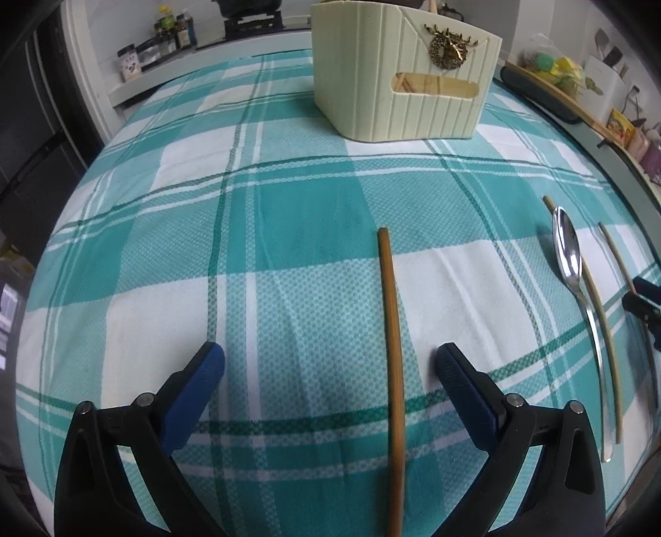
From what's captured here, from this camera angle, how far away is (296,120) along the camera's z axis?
8.44 inches

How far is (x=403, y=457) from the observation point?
0.083m

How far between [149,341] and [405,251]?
14.8cm

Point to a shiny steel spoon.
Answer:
(571, 264)

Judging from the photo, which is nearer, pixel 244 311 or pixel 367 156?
pixel 244 311

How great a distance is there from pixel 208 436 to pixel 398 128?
0.244 meters

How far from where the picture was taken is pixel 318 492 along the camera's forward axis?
76 millimetres

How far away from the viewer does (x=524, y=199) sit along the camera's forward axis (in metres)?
0.164

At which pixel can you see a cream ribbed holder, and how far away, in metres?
(372,83), 0.145 metres

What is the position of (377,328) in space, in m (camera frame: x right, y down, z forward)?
(0.023, 0.025, 0.114)

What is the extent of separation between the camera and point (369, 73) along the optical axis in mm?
139

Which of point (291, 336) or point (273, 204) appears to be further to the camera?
point (273, 204)

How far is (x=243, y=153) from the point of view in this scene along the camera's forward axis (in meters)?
0.187

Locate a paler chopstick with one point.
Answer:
[605,330]

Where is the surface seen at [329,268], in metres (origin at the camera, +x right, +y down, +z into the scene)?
(0.001, -0.002, 0.130)

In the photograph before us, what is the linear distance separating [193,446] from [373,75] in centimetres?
24.4

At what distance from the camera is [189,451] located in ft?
0.267

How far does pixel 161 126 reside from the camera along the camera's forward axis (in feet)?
0.804

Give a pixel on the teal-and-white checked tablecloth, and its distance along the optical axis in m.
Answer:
[288, 231], 0.143 m

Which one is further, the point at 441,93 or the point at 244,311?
the point at 441,93

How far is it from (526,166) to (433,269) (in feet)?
0.660

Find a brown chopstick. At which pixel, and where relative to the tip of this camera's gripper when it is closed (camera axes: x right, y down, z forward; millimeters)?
(393, 351), offset (29, 0, -25)
